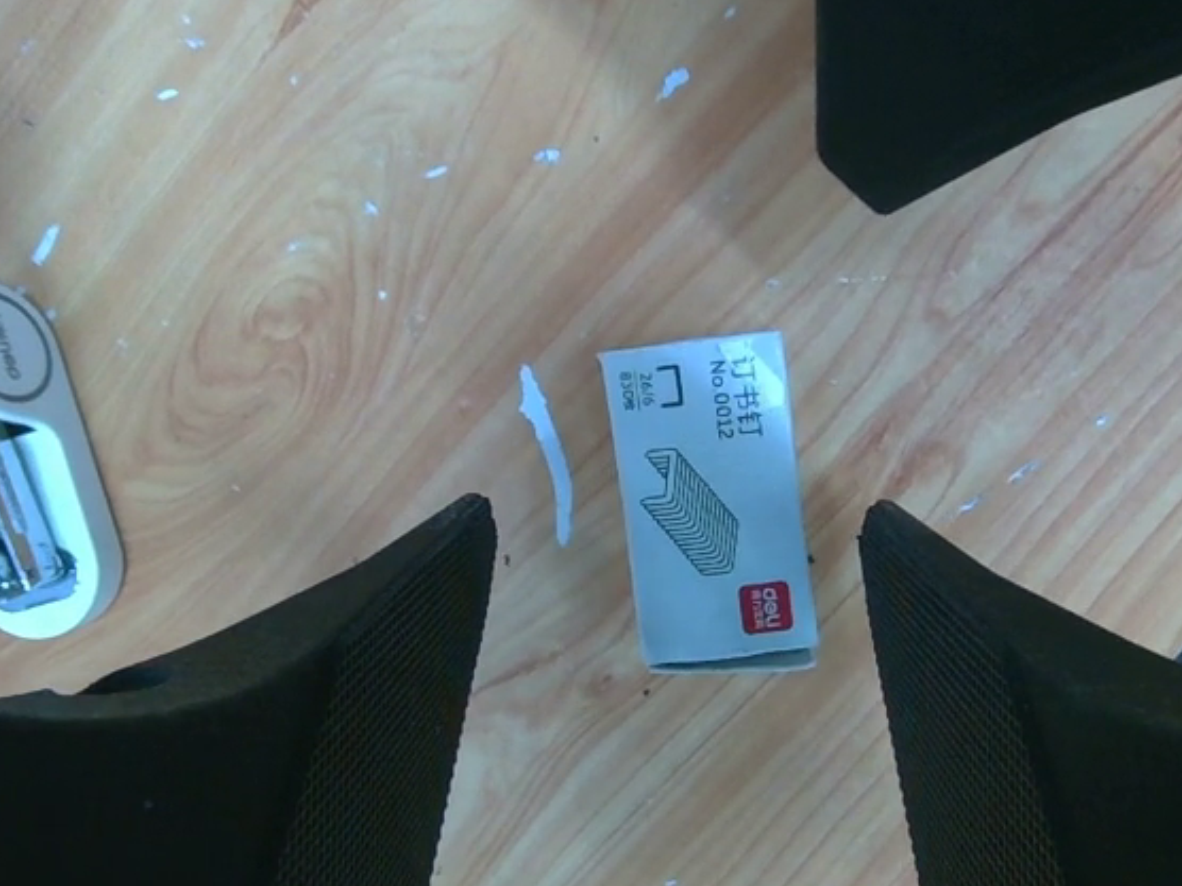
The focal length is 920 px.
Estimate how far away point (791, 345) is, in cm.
16.7
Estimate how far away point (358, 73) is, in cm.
17.0
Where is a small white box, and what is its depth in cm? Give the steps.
Position in the image: (698, 394)
Opposite edges: (690, 340), (732, 671)
Apparent size = √((732 − 690)² + (671 − 340)²) = 334 px
True size ≈ 5.7 cm
Depth = focal length × true size / apparent size = 920 × 5.7 / 334 = 15.7 cm
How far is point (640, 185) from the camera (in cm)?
16.7
